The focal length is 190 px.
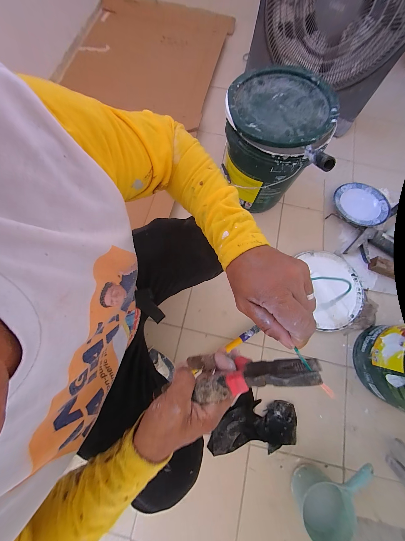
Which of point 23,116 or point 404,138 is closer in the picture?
point 23,116

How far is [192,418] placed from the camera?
0.200 meters

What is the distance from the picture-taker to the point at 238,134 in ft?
1.719

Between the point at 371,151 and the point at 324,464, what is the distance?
1424 millimetres

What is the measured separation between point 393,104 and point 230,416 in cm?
187.2

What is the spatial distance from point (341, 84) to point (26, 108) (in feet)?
4.440

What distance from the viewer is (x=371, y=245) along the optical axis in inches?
31.95

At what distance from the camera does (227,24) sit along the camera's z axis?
45.01 inches

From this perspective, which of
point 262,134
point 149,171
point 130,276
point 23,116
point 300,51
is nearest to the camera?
point 23,116

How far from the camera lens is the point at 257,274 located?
0.182 m

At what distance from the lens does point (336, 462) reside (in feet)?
2.062

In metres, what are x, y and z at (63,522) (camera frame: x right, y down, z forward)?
(-0.152, 0.277, 0.208)

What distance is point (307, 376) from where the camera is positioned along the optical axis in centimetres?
17.1

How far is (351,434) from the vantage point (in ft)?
2.085

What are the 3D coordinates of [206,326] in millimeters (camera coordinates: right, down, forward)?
(14, 208, 706)

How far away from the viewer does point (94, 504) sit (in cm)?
20.1

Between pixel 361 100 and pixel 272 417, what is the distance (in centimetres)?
139.1

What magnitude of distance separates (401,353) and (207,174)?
0.717 meters

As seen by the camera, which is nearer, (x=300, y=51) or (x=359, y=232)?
(x=359, y=232)

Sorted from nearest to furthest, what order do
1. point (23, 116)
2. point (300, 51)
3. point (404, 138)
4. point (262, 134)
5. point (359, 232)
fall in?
1. point (23, 116)
2. point (262, 134)
3. point (359, 232)
4. point (300, 51)
5. point (404, 138)

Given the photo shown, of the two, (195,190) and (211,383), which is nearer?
(211,383)

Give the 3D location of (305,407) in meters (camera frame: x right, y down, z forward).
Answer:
(0.355, 0.470, 0.649)

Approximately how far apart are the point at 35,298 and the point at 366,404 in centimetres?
98.0
